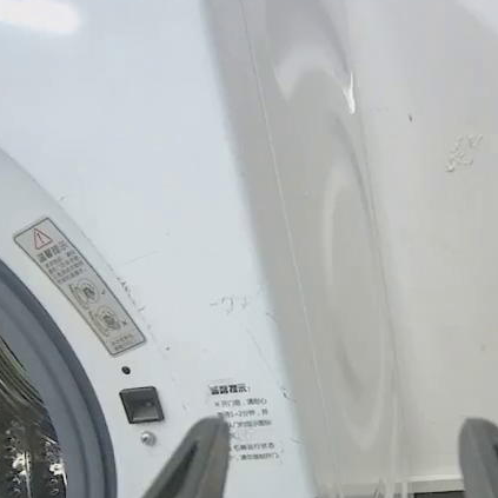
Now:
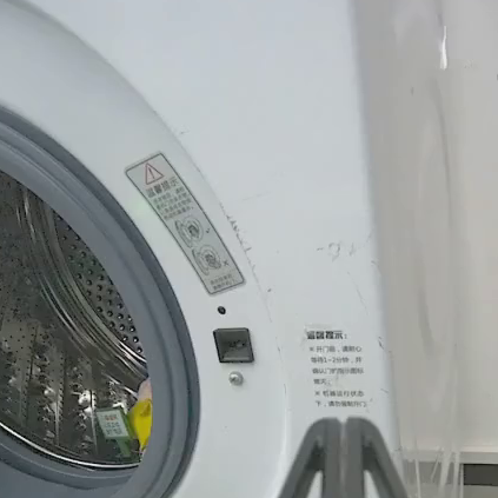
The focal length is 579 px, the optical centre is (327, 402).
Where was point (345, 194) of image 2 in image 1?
[232, 249]
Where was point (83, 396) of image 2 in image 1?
[17, 459]
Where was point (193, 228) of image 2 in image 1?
[88, 291]
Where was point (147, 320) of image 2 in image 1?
[50, 386]
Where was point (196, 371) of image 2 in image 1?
[107, 433]
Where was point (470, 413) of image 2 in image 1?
[417, 443]
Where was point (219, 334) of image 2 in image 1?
[126, 395]
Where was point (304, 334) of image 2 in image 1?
[208, 390]
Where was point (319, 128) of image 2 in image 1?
[198, 186]
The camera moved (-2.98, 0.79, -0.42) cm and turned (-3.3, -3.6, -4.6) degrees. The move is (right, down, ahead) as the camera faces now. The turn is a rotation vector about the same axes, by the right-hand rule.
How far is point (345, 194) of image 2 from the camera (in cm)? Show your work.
Match in image 1: (232, 249)
Lens distortion: small
Without the rotation = (232, 249) rotated by (3.3, 3.6, 4.6) degrees = (282, 208)
Parallax in x = 282 - 345 = -63 px
Pixels from centre = 282 - 327 = -45 px
Depth = (focal length * move right - pixels from centre * move ahead) / parallax = (579 * (-2.98) - (-45) * (-0.42)) / (-63) = (-1725.42 - 18.9) / (-63) = -1744.32 / (-63) = 27.7 cm
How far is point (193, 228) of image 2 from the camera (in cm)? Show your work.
Match in image 1: (88, 291)
Lens distortion: small
Without the rotation = (88, 291) rotated by (3.3, 3.6, 4.6) degrees = (137, 242)
Parallax in x = 137 - 193 = -56 px
Pixels from centre = 137 - 327 = -190 px
Depth = (focal length * move right - pixels from centre * move ahead) / parallax = (579 * (-2.98) - (-190) * (-0.42)) / (-56) = (-1725.42 - 79.8) / (-56) = -1805.22 / (-56) = 32.2 cm
